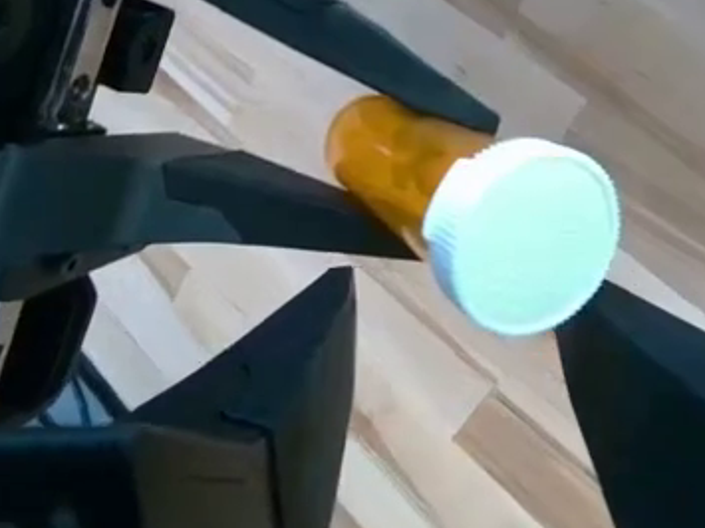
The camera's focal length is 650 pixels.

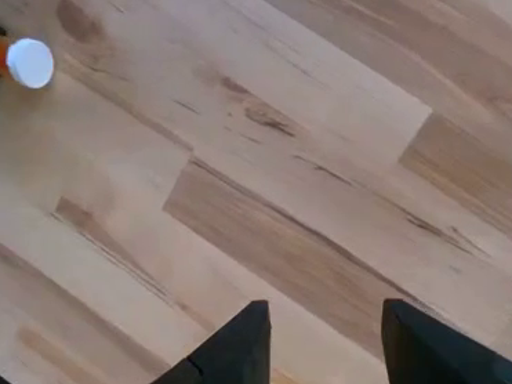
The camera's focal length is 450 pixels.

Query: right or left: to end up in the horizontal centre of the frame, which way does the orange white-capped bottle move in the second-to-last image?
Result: left
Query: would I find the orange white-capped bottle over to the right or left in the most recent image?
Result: left
